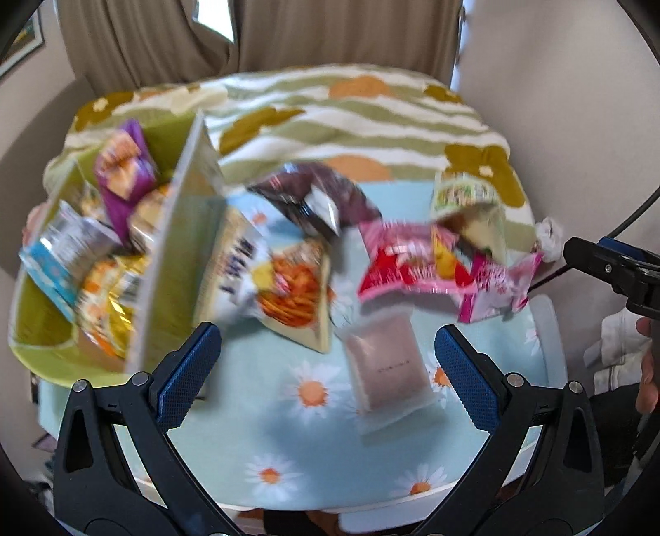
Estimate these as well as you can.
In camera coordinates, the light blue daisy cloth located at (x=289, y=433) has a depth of 19.1cm.
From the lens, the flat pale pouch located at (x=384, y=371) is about 20.0cm away.
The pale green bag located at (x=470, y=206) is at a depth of 23.8cm.
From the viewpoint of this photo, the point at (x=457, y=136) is 69.1cm away.
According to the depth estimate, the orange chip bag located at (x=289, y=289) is 21.0cm from the camera.
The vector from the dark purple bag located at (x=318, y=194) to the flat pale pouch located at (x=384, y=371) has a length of 16.9cm.
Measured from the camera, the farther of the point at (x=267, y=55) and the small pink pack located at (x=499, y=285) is the point at (x=267, y=55).
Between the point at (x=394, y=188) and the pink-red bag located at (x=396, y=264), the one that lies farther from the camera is the point at (x=394, y=188).
